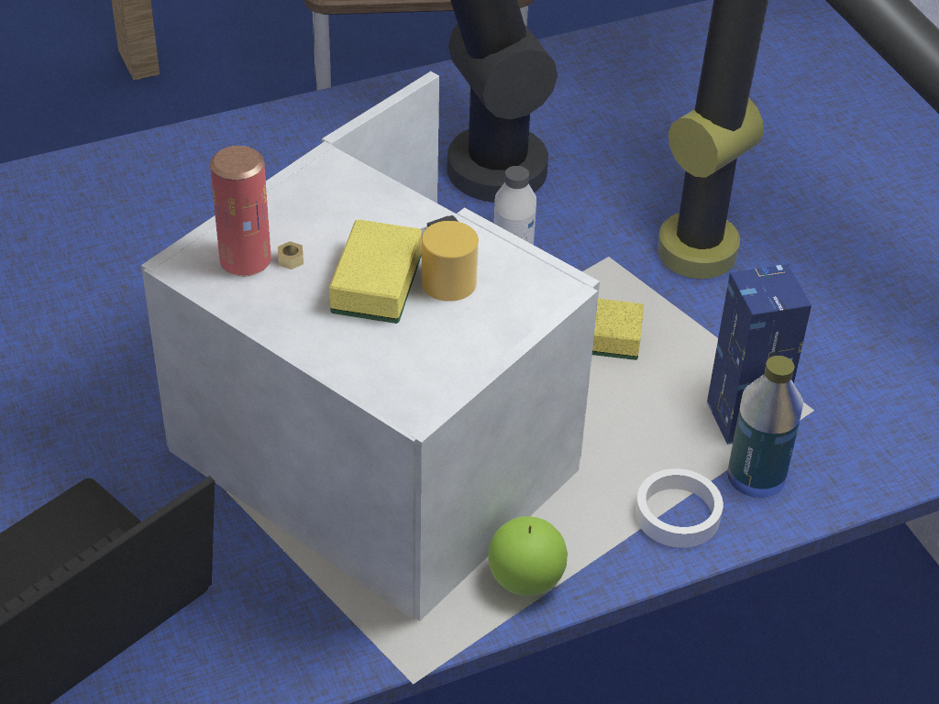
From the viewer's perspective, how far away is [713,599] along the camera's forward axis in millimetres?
2803

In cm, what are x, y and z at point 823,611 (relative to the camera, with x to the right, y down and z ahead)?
(57.6, 42.3, 279.0)

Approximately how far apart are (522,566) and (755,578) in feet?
3.777

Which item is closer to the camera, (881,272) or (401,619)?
(401,619)

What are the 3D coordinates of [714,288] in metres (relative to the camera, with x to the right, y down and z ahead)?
(0.312, -0.081, 2.183)

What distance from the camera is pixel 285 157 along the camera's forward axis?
235.2cm

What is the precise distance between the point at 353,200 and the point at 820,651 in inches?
50.62

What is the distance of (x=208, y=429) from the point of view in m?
1.866

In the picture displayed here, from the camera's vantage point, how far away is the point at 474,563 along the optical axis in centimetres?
184.0

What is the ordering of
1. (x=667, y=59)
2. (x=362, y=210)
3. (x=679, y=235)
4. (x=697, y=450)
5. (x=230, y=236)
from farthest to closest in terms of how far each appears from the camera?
(x=667, y=59) → (x=679, y=235) → (x=697, y=450) → (x=362, y=210) → (x=230, y=236)

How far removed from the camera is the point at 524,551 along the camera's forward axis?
5.823ft

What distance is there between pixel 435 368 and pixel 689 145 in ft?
1.852

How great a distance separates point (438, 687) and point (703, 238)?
898 millimetres

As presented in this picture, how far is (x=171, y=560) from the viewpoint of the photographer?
5.608 ft

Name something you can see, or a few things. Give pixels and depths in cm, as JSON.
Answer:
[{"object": "bottle", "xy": [766, 431], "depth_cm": 185.7}]

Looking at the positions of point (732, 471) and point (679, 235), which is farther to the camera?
point (679, 235)

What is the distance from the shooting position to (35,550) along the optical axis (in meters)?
1.836

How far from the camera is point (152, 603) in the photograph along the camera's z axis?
1.739 m
